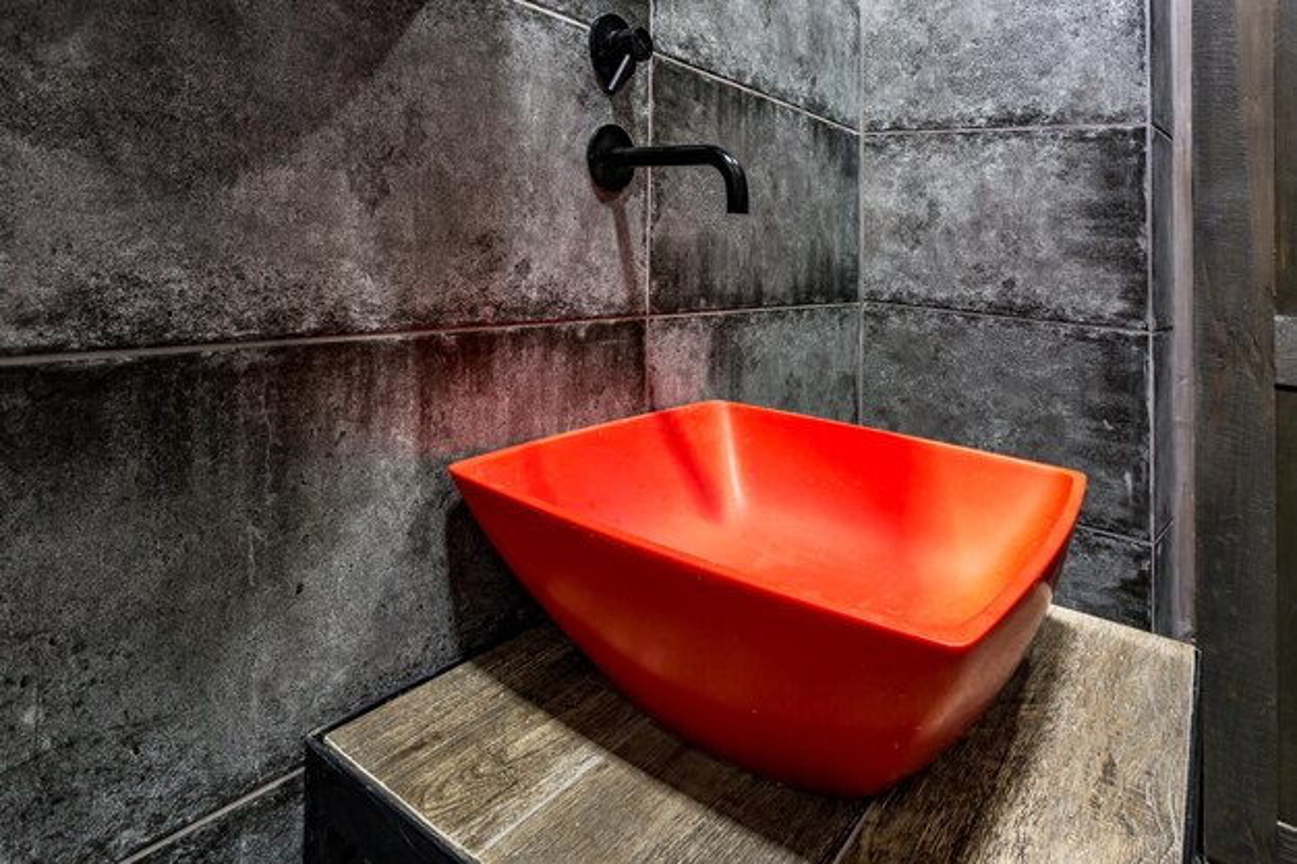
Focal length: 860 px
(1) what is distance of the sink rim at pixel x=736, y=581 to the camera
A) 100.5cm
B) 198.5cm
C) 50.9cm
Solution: C
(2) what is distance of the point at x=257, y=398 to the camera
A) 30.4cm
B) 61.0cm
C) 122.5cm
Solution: B
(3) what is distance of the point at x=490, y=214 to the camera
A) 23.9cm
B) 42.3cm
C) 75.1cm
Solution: C
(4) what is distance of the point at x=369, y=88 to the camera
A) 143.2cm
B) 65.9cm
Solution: B
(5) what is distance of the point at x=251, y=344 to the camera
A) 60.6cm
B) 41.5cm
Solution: A
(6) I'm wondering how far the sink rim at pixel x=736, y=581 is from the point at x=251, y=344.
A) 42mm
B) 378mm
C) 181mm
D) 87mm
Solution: B
